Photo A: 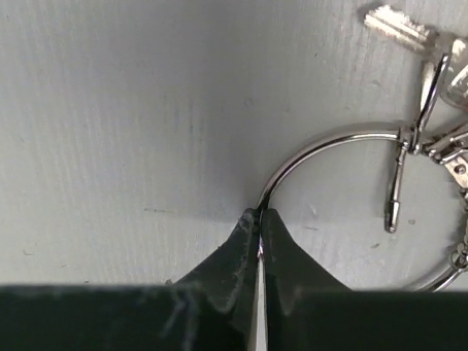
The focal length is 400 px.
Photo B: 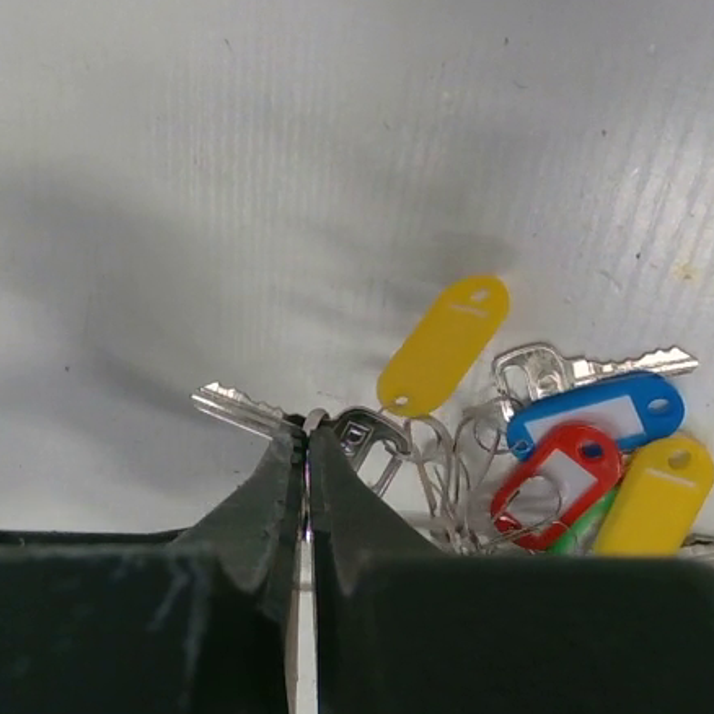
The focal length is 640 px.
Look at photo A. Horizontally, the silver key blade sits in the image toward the right.
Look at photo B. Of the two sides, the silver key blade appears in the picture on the left.
